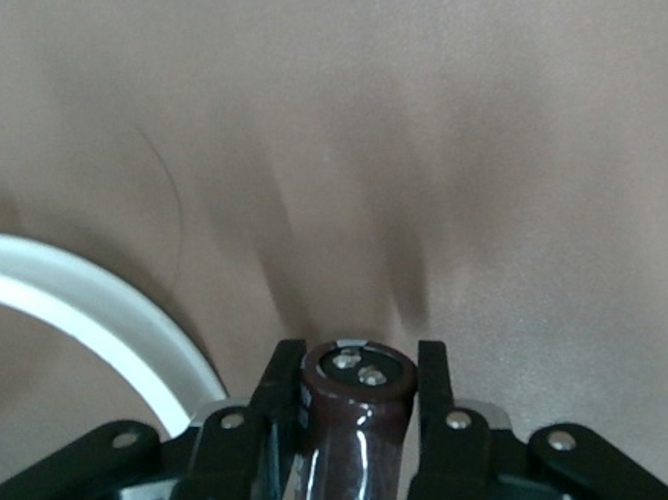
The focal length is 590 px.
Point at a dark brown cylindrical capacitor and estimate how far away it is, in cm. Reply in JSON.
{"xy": [356, 418], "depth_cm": 13.3}
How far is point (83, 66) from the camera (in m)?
0.17
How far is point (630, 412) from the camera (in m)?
0.18
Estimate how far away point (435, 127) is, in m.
0.17
